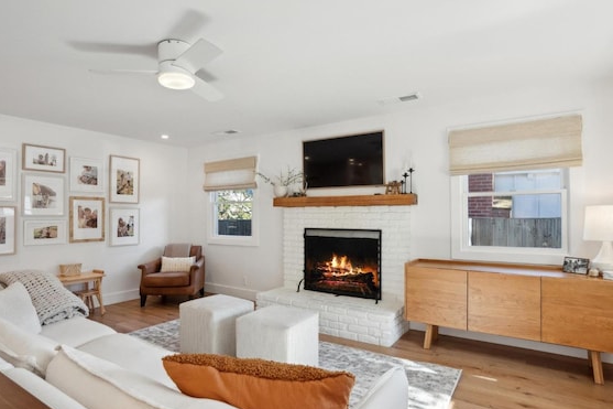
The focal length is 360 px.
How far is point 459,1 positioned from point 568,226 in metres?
2.36

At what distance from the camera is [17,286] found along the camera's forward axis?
251 cm

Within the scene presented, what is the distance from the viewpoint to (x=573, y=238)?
128 inches

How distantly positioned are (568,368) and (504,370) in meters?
0.55

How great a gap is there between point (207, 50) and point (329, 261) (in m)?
3.01

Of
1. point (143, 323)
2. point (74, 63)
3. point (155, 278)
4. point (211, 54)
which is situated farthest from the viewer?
point (155, 278)

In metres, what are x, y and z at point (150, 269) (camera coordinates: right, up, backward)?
(-2.25, -0.94, -5.05)

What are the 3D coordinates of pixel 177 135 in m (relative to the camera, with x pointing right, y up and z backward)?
(-1.89, 1.01, -5.21)

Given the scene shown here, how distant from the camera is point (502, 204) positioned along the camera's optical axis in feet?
12.0

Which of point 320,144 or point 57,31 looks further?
point 320,144

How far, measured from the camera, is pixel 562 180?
11.1 ft

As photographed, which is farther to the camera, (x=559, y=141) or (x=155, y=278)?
(x=155, y=278)

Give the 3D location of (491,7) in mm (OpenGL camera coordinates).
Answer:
(1064, 1134, -2136)

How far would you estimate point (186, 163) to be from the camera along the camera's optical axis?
244 inches

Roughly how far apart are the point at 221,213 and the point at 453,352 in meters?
3.92

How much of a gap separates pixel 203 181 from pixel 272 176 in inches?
58.9

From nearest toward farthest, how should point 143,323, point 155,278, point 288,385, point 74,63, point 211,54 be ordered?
1. point 288,385
2. point 211,54
3. point 74,63
4. point 143,323
5. point 155,278

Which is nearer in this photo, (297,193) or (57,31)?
(57,31)

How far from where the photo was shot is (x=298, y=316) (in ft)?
9.36

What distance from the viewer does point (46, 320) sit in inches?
102

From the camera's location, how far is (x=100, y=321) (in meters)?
4.17

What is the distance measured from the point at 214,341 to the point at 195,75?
6.97ft

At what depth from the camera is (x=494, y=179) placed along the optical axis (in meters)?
3.69
